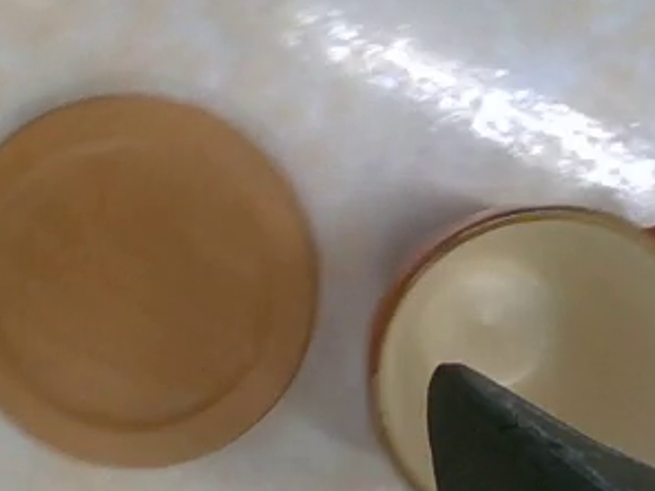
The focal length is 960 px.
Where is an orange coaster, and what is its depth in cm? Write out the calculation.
Position in the image: (129, 235)
Opposite edges: (132, 96), (132, 465)
Apparent size = 465 - 96 = 369 px
Physical size ≈ 9.0 cm
Depth = focal length · physical size / apparent size = 960 · 9.0 / 369 = 23.4 cm
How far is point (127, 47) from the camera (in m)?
0.229
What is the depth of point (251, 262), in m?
0.228
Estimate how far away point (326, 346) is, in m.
0.233
